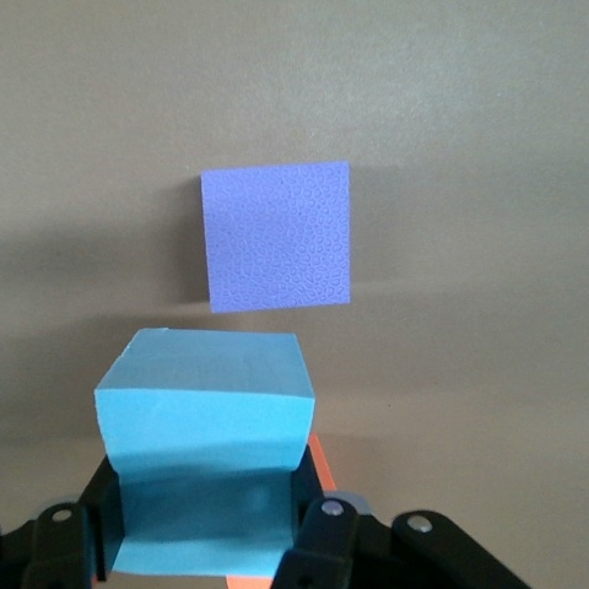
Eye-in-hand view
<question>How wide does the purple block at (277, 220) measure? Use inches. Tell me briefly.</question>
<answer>Measured across, the purple block at (277, 220) comes to 2.3 in.</answer>
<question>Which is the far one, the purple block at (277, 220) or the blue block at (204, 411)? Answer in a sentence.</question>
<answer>Between the purple block at (277, 220) and the blue block at (204, 411), the greater distance from the camera belongs to the purple block.</answer>
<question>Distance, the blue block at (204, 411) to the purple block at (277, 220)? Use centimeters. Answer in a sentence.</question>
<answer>The vector from the blue block at (204, 411) to the purple block at (277, 220) has a length of 9.3 cm.</answer>
